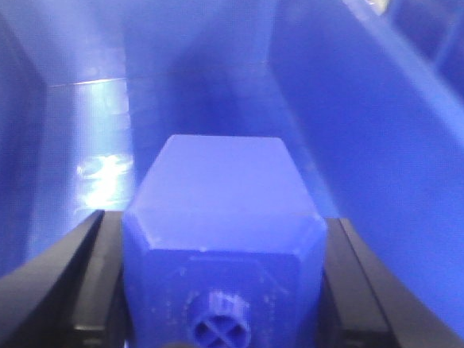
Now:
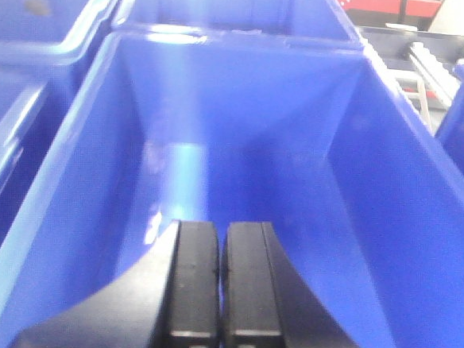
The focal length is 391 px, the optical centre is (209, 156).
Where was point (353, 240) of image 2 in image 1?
[306, 155]
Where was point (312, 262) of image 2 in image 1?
hidden
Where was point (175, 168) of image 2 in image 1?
[88, 111]
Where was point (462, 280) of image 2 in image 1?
[432, 190]
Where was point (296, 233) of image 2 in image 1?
hidden
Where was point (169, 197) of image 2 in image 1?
[85, 148]
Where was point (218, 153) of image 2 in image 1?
[139, 83]
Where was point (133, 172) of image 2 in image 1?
[35, 126]
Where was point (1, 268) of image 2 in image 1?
out of view
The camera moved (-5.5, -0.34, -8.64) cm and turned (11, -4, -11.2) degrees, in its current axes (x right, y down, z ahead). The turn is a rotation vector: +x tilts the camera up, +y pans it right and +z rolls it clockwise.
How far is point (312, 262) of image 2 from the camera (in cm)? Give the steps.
In image 1: hidden, so can't triangulate
Estimated depth: about 45.6 cm
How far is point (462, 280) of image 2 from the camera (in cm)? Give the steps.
In image 1: (432, 190)
Lens distortion: small
With the camera's turn undone = (432, 190) rotated by (-11, 4, 11.2) degrees = (462, 321)
Shift in y = 321 - 280 = 41 px
Pixels from centre = 321 - 156 = 165 px
Depth = (focal length * move down - pixels from centre * move ahead) / shift = (391 * (-0.34) - 165 * (-8.64)) / 41 = (-132.94 - (-1425.6)) / 41 = 1292.66 / 41 = 31.5 cm
